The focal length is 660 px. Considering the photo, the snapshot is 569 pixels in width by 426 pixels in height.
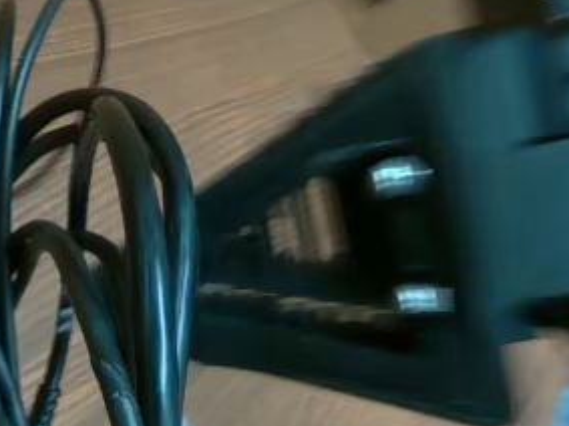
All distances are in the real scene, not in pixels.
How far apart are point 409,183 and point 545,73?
0.029 meters

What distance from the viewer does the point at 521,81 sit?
0.116 m

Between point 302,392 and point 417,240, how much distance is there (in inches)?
19.40

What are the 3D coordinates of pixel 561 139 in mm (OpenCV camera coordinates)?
(46, -12, 120)

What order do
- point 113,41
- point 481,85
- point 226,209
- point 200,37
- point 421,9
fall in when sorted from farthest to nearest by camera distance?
1. point 421,9
2. point 200,37
3. point 113,41
4. point 226,209
5. point 481,85

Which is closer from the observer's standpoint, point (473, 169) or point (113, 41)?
point (473, 169)

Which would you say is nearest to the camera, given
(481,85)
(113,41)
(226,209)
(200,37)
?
(481,85)

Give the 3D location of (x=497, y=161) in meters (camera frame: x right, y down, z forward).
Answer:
(0.035, -0.008, 0.117)

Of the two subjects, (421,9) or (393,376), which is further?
(421,9)

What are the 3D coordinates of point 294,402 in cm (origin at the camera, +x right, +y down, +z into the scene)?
(0.7, 16.9, 58.5)

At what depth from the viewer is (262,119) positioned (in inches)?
28.73

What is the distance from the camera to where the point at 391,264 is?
0.139m

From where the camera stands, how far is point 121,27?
63.2 centimetres

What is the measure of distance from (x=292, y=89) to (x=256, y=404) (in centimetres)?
39.6

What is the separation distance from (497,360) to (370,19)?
0.914 m

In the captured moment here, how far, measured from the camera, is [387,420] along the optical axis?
66.5cm

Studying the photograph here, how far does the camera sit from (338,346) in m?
0.128

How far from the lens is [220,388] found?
531 millimetres

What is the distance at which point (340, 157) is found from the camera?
0.435ft

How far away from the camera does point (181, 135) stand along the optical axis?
627 mm

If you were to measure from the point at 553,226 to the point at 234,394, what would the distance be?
454 mm

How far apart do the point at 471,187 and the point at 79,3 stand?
571 mm
